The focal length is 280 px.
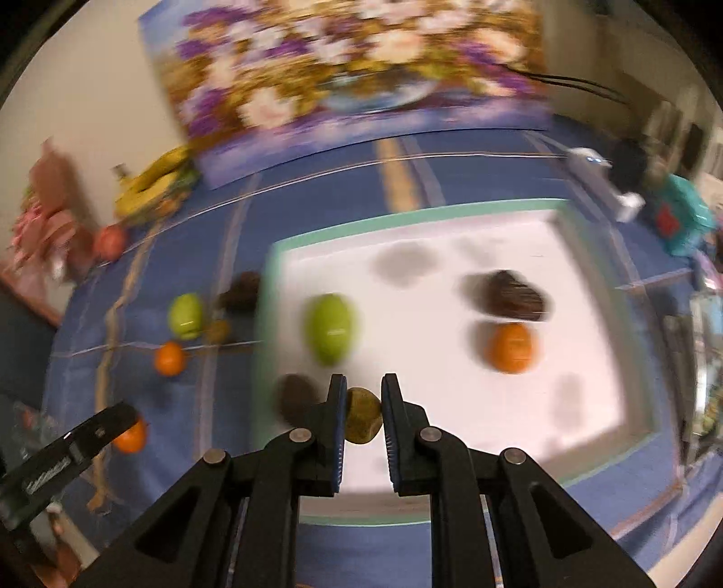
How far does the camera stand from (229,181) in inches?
15.27

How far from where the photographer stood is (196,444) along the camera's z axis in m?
0.198

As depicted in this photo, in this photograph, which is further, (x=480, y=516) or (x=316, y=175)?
(x=316, y=175)

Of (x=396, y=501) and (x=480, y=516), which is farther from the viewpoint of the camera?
(x=396, y=501)

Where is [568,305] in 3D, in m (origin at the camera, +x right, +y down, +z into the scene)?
(0.175, -0.004, 0.185)

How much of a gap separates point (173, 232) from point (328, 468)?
44.9 centimetres

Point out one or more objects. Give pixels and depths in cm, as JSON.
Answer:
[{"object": "small brown-green fruit", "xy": [362, 415], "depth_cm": 11.2}, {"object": "white tray", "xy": [499, 419], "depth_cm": 16.3}, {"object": "green fruit", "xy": [331, 328], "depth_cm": 18.8}]

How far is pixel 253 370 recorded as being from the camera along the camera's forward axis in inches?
8.77

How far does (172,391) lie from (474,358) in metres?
0.282

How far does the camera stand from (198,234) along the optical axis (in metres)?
0.334

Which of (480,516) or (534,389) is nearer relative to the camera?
(480,516)

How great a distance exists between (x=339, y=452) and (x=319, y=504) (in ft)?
0.433

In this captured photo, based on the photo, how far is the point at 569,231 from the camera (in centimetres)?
20.6

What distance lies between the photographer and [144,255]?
36.0 centimetres

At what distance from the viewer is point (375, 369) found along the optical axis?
0.200m

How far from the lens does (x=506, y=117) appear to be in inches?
11.96

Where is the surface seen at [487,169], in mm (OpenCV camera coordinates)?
(152, -168, 275)

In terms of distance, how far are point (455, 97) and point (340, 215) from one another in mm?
257
